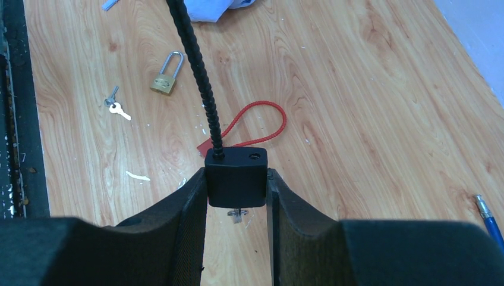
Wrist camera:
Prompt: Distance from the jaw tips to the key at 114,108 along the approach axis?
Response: Estimated 18.7 cm.

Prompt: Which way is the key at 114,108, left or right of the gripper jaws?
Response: For the key at 114,108, it's left.

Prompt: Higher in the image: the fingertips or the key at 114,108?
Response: In the image, the key at 114,108 appears higher than the fingertips.

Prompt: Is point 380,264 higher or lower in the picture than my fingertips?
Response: In the picture, point 380,264 appears lower than the fingertips.

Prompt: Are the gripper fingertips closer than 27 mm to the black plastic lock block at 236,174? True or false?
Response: true

